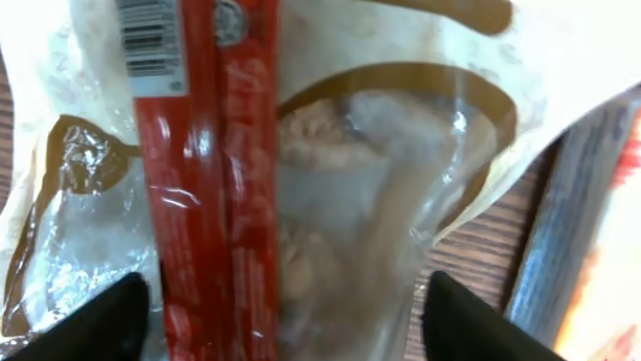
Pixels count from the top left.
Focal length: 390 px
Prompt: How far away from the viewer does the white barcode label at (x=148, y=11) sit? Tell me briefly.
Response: 6.9 cm or so.

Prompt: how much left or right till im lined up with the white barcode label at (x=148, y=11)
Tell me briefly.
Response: Should be 2.2 cm to the left.

